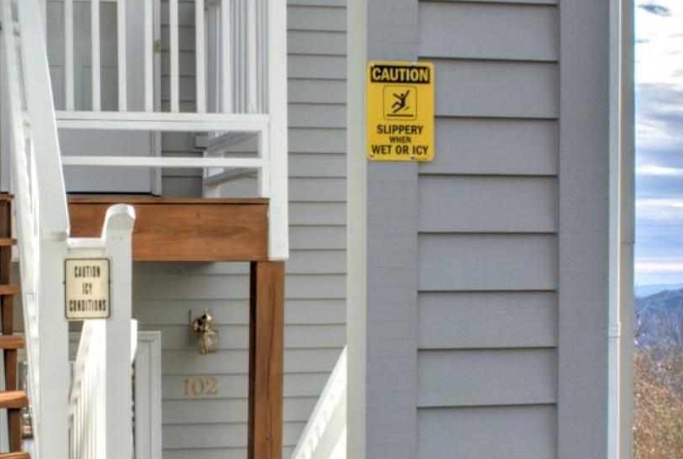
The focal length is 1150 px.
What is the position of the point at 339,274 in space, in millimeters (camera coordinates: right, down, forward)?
(-20, 256, 6685)

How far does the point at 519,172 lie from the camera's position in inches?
122

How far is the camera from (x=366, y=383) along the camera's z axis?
2954 mm

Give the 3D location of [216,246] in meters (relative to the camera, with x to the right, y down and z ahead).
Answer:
(-0.57, 0.08, 5.17)

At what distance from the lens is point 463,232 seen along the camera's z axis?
119 inches

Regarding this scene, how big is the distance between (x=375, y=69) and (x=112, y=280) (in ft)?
4.19

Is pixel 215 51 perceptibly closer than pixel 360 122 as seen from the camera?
No

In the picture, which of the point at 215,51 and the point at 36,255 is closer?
the point at 36,255

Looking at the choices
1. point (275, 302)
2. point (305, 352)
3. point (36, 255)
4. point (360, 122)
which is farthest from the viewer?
point (305, 352)

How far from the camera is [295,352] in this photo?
662 cm

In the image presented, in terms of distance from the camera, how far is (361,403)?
2970 millimetres

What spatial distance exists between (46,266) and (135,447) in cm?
308

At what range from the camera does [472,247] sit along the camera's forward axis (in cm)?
304

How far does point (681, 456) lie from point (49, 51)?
9129 millimetres

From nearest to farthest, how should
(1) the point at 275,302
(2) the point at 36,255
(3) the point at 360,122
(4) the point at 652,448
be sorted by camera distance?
(3) the point at 360,122, (2) the point at 36,255, (1) the point at 275,302, (4) the point at 652,448

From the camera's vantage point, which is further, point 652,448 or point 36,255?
point 652,448

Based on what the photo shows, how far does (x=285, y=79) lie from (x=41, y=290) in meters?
2.12

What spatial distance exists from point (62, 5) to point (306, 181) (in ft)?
5.56

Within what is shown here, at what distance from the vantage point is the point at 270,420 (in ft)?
18.3

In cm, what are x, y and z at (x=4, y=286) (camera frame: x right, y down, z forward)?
(-153, 26, 510)

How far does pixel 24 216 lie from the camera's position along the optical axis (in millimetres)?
4441

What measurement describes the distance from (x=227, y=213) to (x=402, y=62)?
7.73ft

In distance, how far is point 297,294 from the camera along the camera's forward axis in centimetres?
661
